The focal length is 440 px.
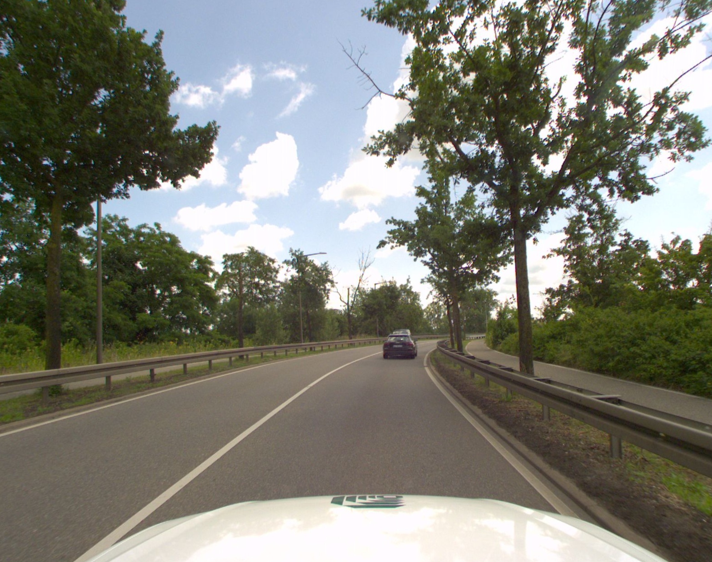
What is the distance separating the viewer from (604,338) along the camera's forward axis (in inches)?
484

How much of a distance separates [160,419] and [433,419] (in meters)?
4.77

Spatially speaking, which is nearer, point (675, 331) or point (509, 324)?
point (675, 331)

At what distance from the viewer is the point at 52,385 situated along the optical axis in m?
8.50

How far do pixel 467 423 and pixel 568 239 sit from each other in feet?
54.4

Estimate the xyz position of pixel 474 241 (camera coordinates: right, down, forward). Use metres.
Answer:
(2.74, -0.88, 10.29)

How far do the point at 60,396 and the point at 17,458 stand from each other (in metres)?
5.01

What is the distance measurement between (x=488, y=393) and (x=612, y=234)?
48.1 feet

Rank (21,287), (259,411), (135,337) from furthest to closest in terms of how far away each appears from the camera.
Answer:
(135,337)
(21,287)
(259,411)

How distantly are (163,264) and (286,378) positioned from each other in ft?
98.1

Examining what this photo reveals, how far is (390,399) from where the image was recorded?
31.4 ft

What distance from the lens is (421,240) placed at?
67.1 ft

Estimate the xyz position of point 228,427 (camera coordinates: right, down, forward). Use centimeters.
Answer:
(-204, 231, 682)

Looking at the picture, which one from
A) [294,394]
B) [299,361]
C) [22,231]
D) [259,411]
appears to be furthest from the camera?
[22,231]

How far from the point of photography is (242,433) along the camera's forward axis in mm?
6316

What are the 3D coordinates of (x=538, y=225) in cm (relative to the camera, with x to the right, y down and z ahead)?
(425, -125, 1036)

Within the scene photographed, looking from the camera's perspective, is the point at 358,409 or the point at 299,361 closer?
the point at 358,409

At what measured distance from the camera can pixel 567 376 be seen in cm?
1185

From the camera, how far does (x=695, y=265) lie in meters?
13.0

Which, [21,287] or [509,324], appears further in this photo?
[509,324]

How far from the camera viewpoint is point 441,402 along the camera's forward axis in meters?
9.07

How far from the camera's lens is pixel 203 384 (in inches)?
498

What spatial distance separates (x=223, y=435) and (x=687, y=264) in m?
13.8
